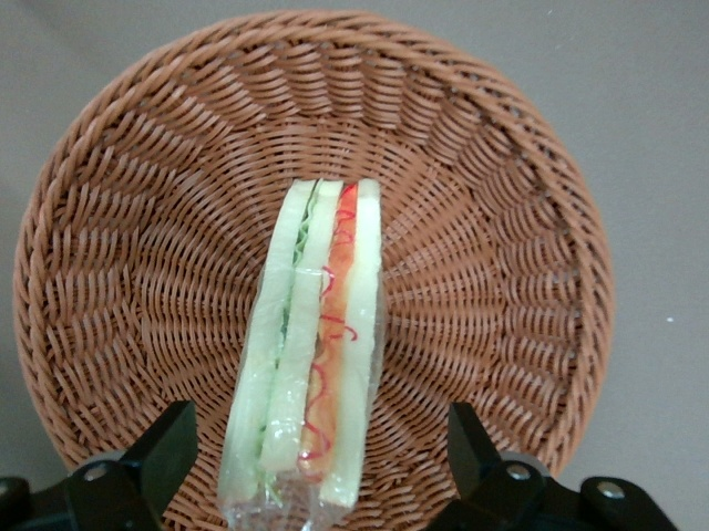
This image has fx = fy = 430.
1. my fingertips and the basket at (149, 221), less than 70 millimetres apart? True or false?
False.
